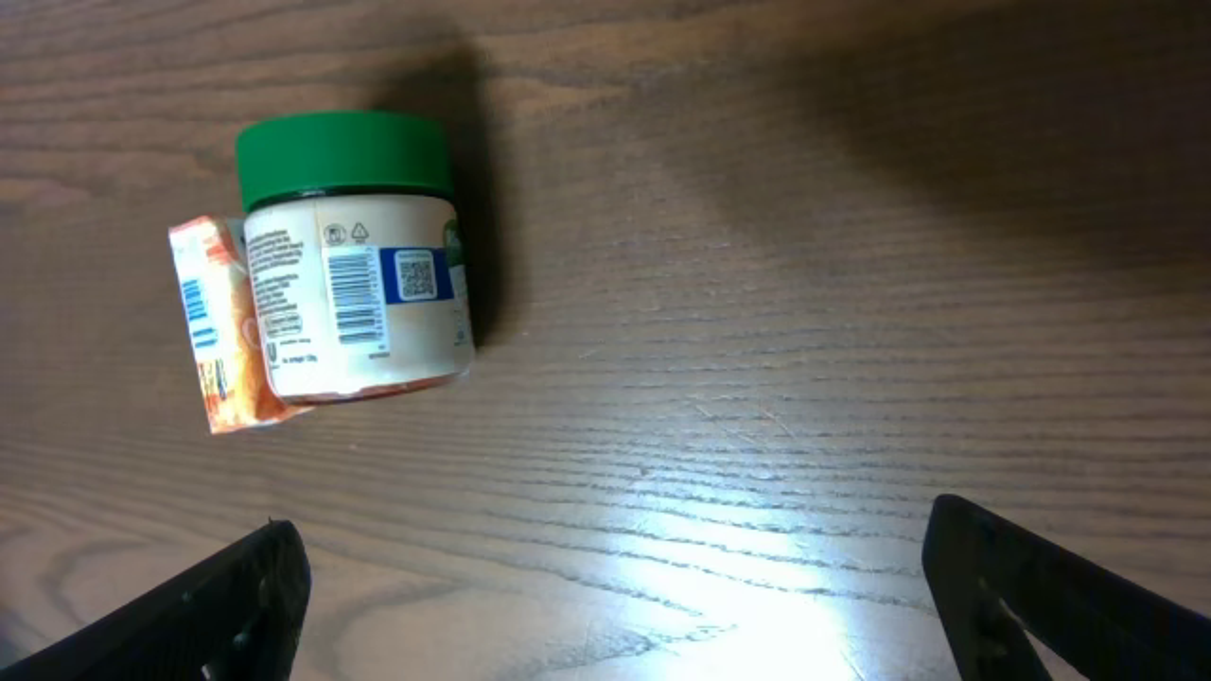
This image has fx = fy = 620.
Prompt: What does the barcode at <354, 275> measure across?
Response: 0.5in

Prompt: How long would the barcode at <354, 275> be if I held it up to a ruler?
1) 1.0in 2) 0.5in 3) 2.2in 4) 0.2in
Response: 1

